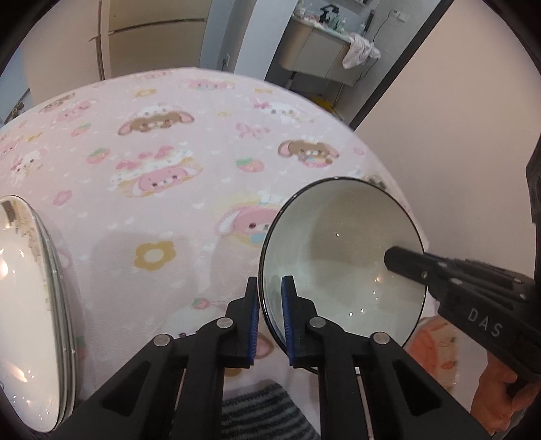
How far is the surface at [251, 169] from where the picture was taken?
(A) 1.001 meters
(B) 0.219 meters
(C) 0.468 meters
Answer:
(B) 0.219 meters
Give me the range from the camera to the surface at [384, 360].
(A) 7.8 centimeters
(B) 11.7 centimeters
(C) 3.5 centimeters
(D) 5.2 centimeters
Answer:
(D) 5.2 centimeters
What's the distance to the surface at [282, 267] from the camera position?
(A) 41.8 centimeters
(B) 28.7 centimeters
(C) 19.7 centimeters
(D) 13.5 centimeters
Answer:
(D) 13.5 centimeters
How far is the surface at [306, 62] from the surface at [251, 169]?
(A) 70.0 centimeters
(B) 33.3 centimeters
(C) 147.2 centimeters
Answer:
(C) 147.2 centimeters
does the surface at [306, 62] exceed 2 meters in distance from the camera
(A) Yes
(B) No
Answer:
(B) No
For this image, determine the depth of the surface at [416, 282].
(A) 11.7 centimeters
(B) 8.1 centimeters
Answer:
(A) 11.7 centimeters
